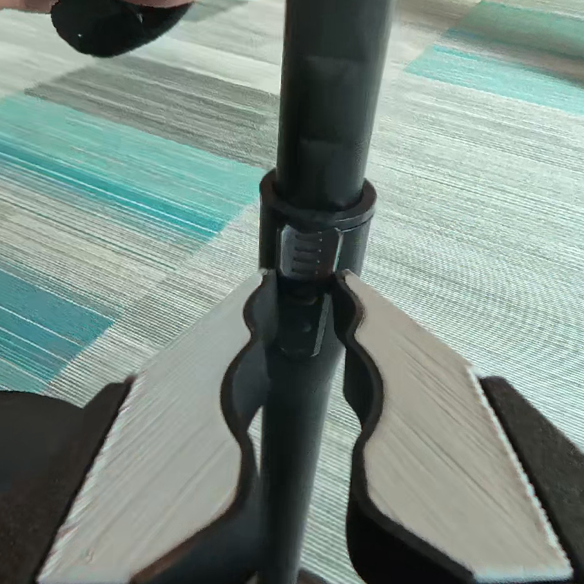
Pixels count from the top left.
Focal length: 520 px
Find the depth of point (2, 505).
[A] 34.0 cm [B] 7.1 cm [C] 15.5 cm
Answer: [B]
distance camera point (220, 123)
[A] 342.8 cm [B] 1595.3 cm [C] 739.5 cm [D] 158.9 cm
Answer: [D]
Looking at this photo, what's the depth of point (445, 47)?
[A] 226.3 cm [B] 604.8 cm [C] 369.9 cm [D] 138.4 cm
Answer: [A]
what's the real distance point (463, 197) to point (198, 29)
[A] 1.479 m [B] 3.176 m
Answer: [A]
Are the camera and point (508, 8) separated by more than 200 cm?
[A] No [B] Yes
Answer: [B]
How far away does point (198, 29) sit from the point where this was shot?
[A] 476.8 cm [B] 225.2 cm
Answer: [B]
